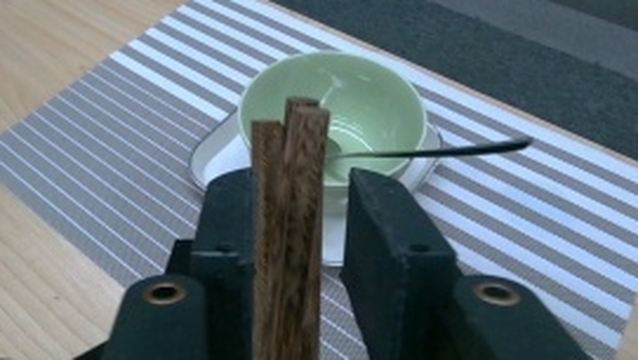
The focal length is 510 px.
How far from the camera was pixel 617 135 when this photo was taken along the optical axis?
124.7cm

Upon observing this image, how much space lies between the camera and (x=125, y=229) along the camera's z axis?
35.1cm

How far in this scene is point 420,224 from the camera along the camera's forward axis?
8.5cm

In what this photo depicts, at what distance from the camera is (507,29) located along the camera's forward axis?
1.463m

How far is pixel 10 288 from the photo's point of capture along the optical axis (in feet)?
1.050

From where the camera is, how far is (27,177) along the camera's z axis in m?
0.374

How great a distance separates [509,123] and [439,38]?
1.075m

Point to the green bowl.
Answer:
(337, 109)

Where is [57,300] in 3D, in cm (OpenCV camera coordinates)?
(-17.1, 7.9, 31.7)

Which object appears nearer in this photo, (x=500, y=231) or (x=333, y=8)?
(x=500, y=231)

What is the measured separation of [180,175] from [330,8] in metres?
1.238

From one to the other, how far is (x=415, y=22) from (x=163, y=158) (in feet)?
4.027

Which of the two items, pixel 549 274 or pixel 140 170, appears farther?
pixel 140 170

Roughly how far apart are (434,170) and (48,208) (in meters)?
0.290

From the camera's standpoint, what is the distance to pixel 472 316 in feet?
0.222

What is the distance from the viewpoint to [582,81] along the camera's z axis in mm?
1349

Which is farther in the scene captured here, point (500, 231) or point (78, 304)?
point (500, 231)

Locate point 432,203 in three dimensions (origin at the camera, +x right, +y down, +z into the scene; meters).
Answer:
(0.080, 0.017, 0.379)
